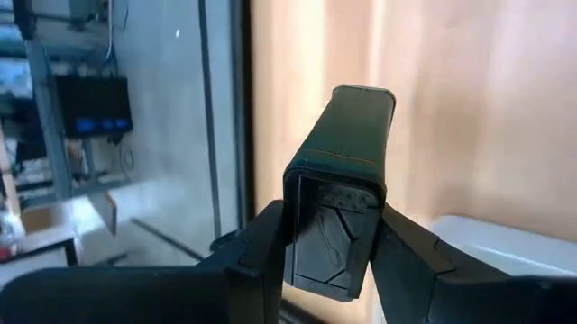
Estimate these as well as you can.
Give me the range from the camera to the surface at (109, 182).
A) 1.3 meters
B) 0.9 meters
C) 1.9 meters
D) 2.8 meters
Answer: D) 2.8 meters
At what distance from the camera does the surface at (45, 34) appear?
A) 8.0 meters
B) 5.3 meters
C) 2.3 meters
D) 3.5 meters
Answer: C) 2.3 meters
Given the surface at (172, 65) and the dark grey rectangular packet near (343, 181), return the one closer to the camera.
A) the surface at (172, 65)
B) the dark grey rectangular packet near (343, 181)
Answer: B) the dark grey rectangular packet near (343, 181)
